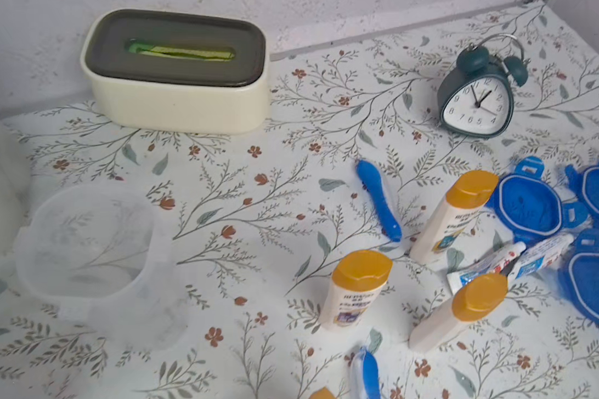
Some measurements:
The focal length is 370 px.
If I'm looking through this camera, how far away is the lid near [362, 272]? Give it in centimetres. 26.2
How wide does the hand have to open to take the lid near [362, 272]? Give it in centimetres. 3.6
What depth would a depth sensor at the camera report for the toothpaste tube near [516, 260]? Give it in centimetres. 40.3
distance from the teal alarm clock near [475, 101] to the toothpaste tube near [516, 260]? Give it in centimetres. 18.9
